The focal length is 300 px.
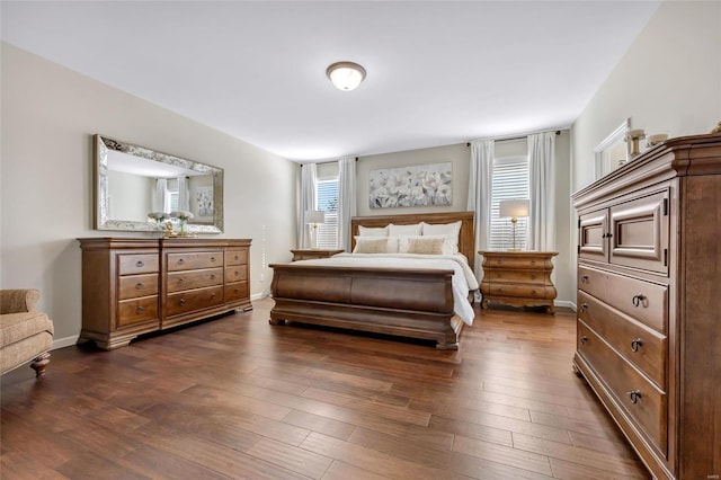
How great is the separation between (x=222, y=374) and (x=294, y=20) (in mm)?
2595

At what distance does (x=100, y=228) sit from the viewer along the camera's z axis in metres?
2.99

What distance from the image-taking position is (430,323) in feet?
8.95

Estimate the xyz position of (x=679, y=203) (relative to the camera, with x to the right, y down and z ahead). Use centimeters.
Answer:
(108, -12, 102)

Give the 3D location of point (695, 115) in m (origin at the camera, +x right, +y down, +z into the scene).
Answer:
(2.00, -0.74, 1.80)

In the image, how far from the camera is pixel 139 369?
225 centimetres

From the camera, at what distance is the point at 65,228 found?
109 inches

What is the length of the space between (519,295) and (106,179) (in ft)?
16.3

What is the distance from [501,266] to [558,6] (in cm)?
294

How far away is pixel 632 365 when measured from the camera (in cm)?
131

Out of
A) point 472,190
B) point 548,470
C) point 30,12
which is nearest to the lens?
point 548,470

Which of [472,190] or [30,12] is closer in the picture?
[30,12]

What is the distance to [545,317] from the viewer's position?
372 centimetres

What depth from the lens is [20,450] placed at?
1.37 meters

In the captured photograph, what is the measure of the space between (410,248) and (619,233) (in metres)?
2.89

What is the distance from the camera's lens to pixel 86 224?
9.59ft

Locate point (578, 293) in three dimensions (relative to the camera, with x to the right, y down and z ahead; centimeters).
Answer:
(154, 38, 213)

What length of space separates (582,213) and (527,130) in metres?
2.78

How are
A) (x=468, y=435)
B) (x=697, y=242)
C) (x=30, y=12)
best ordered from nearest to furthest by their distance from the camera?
(x=697, y=242)
(x=468, y=435)
(x=30, y=12)

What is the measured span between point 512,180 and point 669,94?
2578 mm

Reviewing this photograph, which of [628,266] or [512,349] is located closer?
[628,266]

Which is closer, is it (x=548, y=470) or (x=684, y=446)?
(x=684, y=446)

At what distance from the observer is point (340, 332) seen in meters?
3.13
